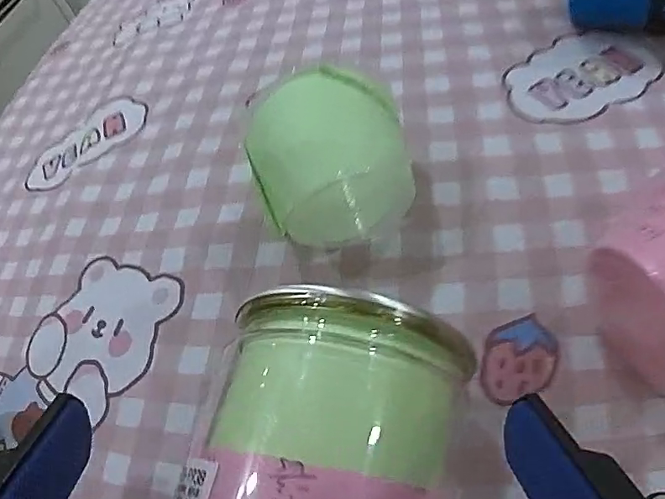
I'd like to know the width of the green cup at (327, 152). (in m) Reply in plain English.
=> The span of the green cup at (327, 152) from edge to edge is 0.055 m.
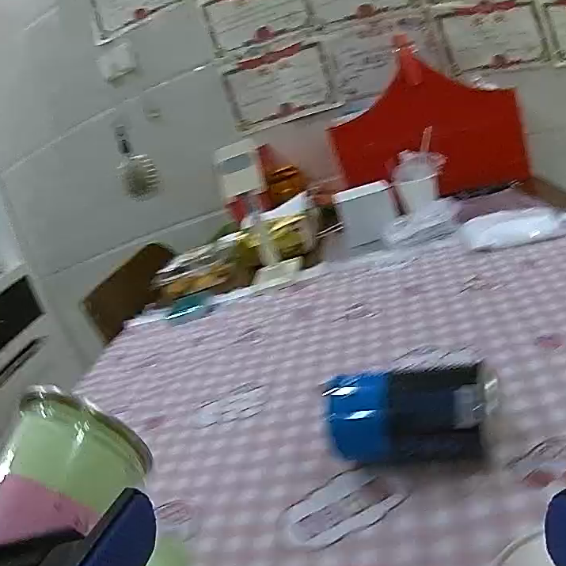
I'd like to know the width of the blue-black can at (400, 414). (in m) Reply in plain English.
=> The span of the blue-black can at (400, 414) from edge to edge is 0.060 m.
